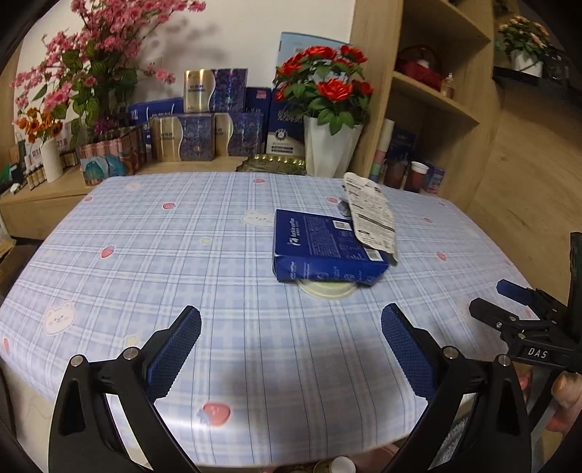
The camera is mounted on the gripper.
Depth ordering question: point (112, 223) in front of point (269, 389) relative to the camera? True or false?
false
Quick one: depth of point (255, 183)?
Close to 0.516 metres.
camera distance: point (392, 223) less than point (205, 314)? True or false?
false
